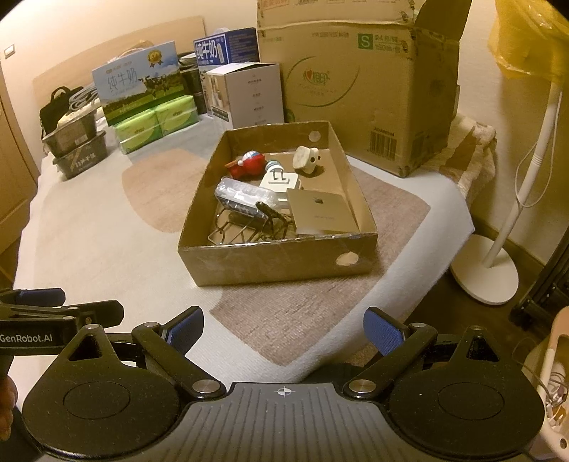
Tell me the distance between the white charger at (281,182) and the shallow cardboard box at (270,259). I need it in cm.
Around 16.2 centimeters.
How far do you reckon the point at (136,335) is from the large carton at (356,89), in cm?
Around 47.2 centimeters.
Say the depth of the point at (271,139). I need it in cm.
Around 50.8 centimeters.
Would the shallow cardboard box at (270,259) be farther from the viewpoint than the point at (223,96)?
No.
What's nearer the camera in this picture, the large carton at (356,89) or the fan stand at (498,263)?
The large carton.
In this picture, how far from the camera is the small beige box at (318,210), in cm?
Around 34.6 centimeters.
depth from camera for the white product box at (245,94)
I need it in cm.
Around 49.2 centimeters.
Give me the range from the camera to the point at (255,253). I need it in cm.
Around 26.8 centimeters.
